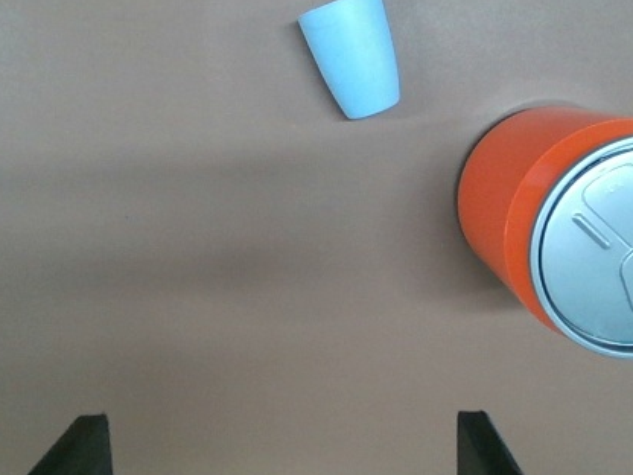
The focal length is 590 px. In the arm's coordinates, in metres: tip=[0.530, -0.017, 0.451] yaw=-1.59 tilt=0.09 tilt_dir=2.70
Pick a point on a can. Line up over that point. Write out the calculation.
Can: at (618, 226)
Going straight down, the gripper lands at: (325, 175)
Gap right in the picture: about 0.204 m
Gap up in the picture: about -0.005 m
Picture right, in the arm's axes = (cos(yaw), sin(yaw)) = (cos(-1.59), sin(-1.59)) = (-0.019, -1.000)
Picture up, in the arm's axes = (-sin(yaw), cos(yaw)) = (1.000, -0.019)
Move = gap right * picture right + gap up * picture up = 0.204 * (-0.019, -1.000) + (-0.005) * (1.000, -0.019) = (-0.009, -0.204) m
Goal = tip + move = (0.530, -0.017) + (-0.009, -0.204) = (0.521, -0.221) m
Distance to move = sqrt((-0.009)^2 + (-0.204)^2) = 0.204 m
Lined up before moving (within 0.02 m)? 0.204 >= 0.02, so no
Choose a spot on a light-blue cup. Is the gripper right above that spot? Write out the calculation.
Light-blue cup: at (347, 32)
Going straight down, the gripper lands at: (325, 175)
Gap right in the picture: about 0.022 m
Gap up in the picture: about 0.135 m
Picture right, in the arm's axes = (cos(yaw), sin(yaw)) = (cos(-1.59), sin(-1.59)) = (-0.019, -1.000)
Picture up, in the arm's axes = (-sin(yaw), cos(yaw)) = (1.000, -0.019)
Move = gap right * picture right + gap up * picture up = 0.022 * (-0.019, -1.000) + 0.135 * (1.000, -0.019) = (0.135, -0.025) m
Goal = tip + move = (0.530, -0.017) + (0.135, -0.025) = (0.665, -0.042) m
Distance to move = sqrt(0.135^2 + (-0.025)^2) = 0.137 m
Lined up (within 0.02 m)? 0.137 >= 0.02, so no
